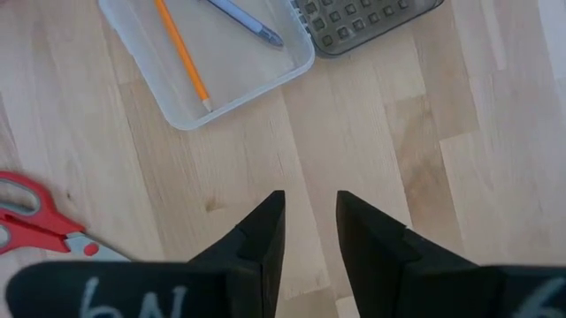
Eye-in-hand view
The Euclidean distance from the gripper fingertips to the scissors is 10.1in.
In the camera picture, the vertical way to aim at the orange pencil is up.
Along the gripper's own axes, the blue pen is offset from the fingertips by 1.8in to the left, 3.3in up and 7.5in forward.
The left/right displacement of the orange pencil relative to the tool tip is 3.6in to the left.
Counting only the direction the gripper points, the orange pencil is ahead of the jaw tips by 6.8in.
